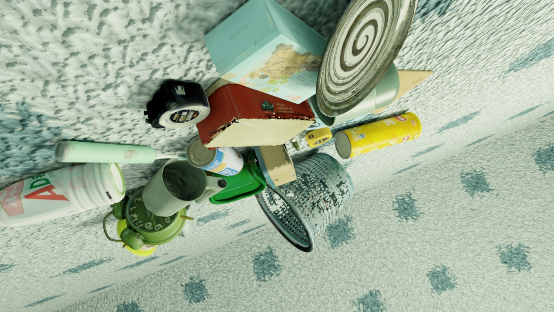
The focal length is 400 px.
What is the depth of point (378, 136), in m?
0.928
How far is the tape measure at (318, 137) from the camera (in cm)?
84.5
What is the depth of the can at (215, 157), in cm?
68.6
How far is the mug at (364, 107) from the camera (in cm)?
56.8
